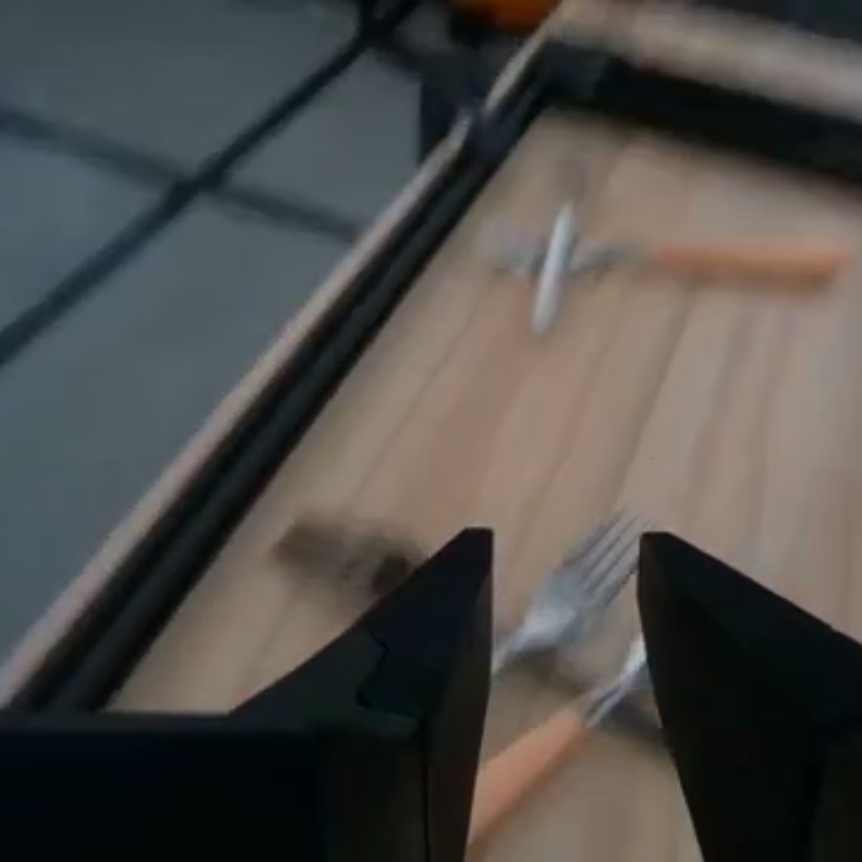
The thin utensil at pixel [583, 585]: lateral and vertical shift needed to align the TCP?
[1] right by 17mm, up by 97mm
[2] right by 17mm, down by 97mm
[2] right by 17mm, down by 97mm
After a 74mm push forward along its pointing axis, is the end effector still shy of the thin utensil at pixel [583, 585]?
[1] Yes
[2] No
[1] Yes
